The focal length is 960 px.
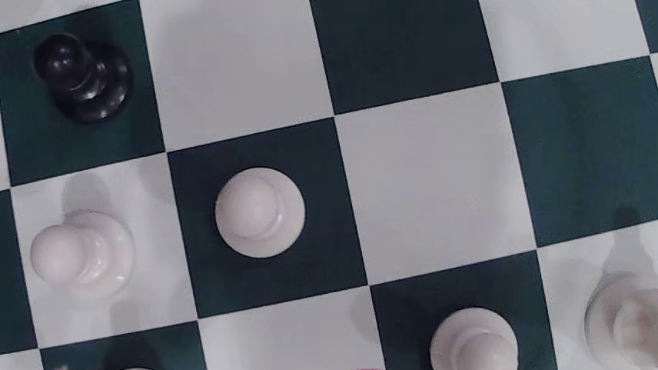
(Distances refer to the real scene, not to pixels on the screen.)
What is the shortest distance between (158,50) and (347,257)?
62 millimetres

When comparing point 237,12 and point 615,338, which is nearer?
point 615,338

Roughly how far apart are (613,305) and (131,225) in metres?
0.105

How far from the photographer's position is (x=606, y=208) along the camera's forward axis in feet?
0.655

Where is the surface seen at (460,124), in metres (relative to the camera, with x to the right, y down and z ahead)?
(0.028, -0.013, 0.203)

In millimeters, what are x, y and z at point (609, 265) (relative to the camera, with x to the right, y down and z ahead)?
(62, 17, 198)

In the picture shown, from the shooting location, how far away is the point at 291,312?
20.0 centimetres

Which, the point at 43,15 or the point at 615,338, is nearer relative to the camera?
the point at 615,338

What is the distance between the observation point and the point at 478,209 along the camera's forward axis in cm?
20.1

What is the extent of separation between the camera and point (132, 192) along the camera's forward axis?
20.4cm

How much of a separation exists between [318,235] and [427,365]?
3.6 cm

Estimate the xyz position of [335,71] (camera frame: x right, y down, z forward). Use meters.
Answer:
(0.002, -0.025, 0.205)

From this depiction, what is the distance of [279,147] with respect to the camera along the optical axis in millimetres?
204

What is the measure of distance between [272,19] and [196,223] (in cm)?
4.8

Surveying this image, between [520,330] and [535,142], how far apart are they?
0.040 meters

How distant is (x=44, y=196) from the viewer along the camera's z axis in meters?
0.205

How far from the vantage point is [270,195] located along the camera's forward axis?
0.191 meters

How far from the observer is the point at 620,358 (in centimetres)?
18.9

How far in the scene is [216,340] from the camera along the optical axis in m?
0.200

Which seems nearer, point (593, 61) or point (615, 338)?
point (615, 338)

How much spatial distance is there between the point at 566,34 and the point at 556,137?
0.024 m
